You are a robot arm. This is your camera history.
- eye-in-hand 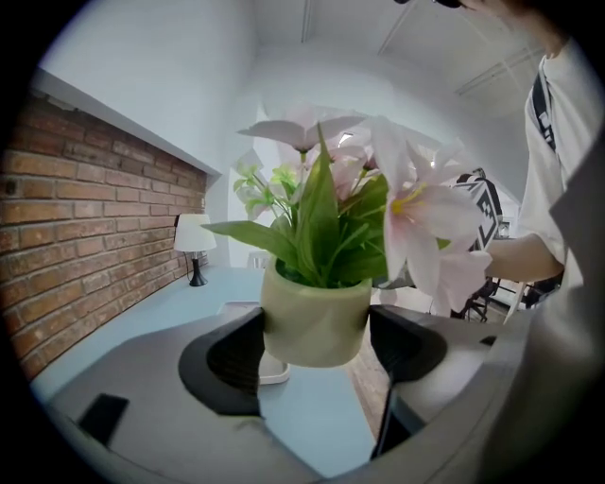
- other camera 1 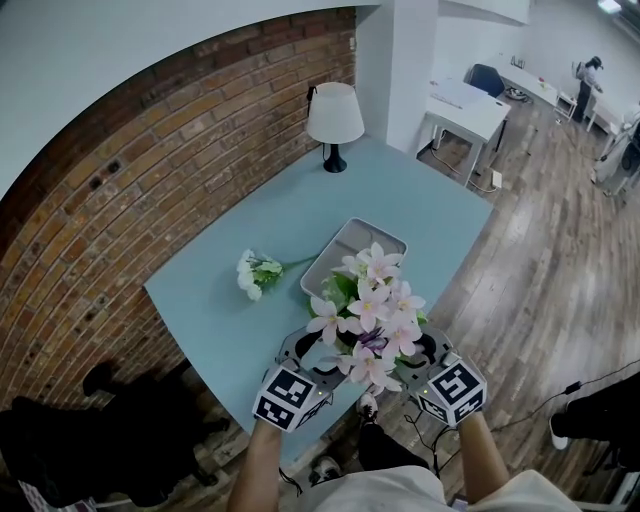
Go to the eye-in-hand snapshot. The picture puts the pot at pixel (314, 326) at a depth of 3.4 inches.
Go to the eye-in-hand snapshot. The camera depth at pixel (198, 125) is 19.9 inches.
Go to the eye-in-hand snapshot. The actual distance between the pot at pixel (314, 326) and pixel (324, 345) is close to 0.8 inches.
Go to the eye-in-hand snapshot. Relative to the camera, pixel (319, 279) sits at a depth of 3.9 inches.
